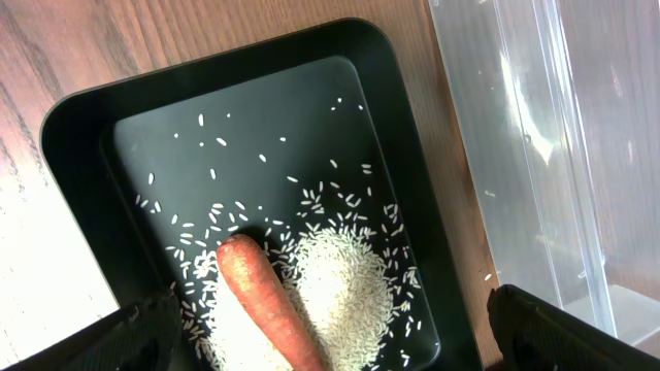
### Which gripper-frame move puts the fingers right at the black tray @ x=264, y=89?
Left 1.7 inches, up 1.3 inches, forward 5.9 inches

